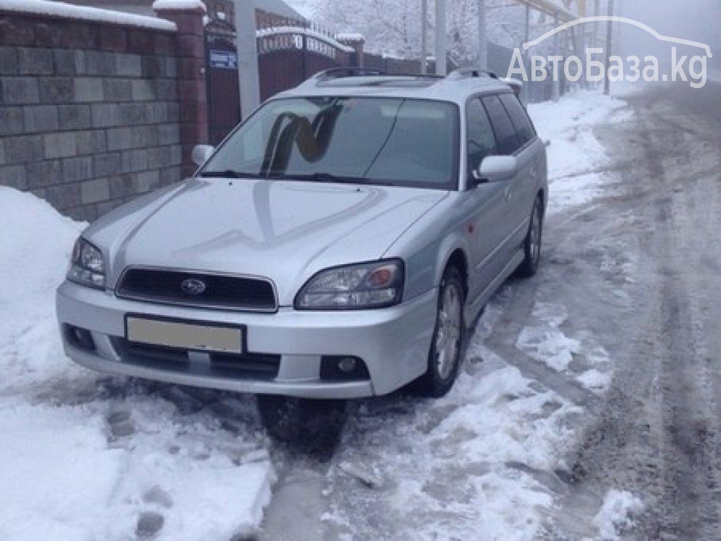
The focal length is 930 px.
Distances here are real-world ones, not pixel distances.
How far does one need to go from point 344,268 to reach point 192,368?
2.66ft

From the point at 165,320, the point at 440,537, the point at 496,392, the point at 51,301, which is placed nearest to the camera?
the point at 440,537

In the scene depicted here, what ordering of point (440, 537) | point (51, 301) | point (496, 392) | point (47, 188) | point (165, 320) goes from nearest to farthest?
point (440, 537) < point (165, 320) < point (496, 392) < point (51, 301) < point (47, 188)

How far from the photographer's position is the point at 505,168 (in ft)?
17.2

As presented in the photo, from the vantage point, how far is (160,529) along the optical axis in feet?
11.2

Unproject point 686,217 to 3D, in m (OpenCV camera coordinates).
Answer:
(3.66, -0.60, 10.40)

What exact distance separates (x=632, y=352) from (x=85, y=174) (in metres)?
5.04

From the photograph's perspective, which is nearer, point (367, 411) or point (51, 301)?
point (367, 411)

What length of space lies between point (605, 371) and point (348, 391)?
1889 millimetres

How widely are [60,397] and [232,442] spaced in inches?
44.2

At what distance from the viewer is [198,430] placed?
423 centimetres

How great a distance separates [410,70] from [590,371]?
18.0m

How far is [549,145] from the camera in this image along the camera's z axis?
59.1ft

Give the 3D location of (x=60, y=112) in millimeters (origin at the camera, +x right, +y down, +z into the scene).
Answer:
(-2530, -1335, 7820)

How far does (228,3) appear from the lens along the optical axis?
695 inches

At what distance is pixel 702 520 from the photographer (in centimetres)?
367

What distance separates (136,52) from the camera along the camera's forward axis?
887cm

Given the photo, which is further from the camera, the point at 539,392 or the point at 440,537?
the point at 539,392

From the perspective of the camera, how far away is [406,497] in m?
3.74

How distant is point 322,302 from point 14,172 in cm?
425

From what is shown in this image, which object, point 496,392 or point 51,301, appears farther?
point 51,301

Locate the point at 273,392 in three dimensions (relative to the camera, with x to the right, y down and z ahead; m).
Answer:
(-0.37, 0.53, 3.99)

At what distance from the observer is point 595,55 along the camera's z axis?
191 ft
